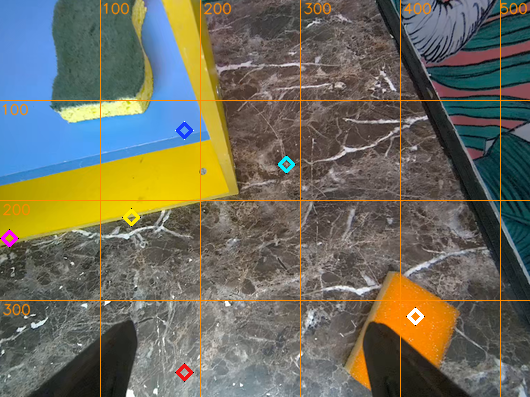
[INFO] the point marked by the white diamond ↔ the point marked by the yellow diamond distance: 13.9 inches
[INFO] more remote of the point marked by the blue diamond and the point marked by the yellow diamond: The point marked by the yellow diamond
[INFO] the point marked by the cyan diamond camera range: 13.0 inches
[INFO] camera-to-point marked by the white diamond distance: 10.2 inches
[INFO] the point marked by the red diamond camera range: 10.0 inches
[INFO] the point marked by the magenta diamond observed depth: 11.2 inches
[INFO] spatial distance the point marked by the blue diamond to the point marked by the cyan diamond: 7.0 inches
